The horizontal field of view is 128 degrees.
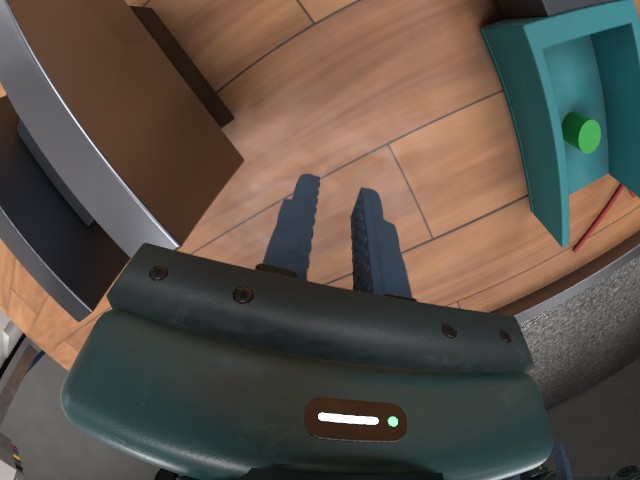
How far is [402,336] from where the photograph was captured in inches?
2.38

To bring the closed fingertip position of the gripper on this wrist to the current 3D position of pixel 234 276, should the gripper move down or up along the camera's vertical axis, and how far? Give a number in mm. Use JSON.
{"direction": "down", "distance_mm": 31}

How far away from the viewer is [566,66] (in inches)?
6.21

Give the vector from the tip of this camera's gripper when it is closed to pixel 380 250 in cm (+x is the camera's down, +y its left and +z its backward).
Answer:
(2.7, -1.4, 4.6)

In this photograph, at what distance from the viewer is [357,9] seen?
6.72 inches

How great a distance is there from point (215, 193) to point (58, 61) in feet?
0.365

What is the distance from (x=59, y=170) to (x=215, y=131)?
104mm

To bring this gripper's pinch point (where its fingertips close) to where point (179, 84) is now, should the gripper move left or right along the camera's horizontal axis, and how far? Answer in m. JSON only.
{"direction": "left", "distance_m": 0.100}

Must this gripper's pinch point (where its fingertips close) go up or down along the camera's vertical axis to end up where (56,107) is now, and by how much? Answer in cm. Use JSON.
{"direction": "up", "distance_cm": 3.2}

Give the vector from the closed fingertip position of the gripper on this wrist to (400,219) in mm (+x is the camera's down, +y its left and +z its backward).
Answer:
(2, -73, -132)

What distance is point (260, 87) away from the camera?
214 mm

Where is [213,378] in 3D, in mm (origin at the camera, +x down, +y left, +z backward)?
(24, 18, -43)

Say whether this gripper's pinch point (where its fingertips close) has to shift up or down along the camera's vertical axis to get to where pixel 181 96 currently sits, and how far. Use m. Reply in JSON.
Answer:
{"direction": "up", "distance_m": 0.068}

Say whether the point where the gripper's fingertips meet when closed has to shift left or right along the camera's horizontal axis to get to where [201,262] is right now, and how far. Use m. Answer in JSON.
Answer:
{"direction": "left", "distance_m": 0.037}

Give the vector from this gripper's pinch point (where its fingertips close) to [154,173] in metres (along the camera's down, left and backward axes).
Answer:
(-0.007, 0.083, 0.038)

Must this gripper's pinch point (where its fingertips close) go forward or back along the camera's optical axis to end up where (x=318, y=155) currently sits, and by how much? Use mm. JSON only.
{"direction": "forward", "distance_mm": 99}

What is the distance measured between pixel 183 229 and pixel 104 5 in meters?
0.162

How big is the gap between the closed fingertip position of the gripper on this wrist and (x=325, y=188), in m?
0.121

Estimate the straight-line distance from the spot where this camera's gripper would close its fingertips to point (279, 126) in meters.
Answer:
0.122

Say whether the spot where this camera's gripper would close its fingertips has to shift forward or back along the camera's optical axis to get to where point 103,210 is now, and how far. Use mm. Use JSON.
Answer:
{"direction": "back", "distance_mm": 47}
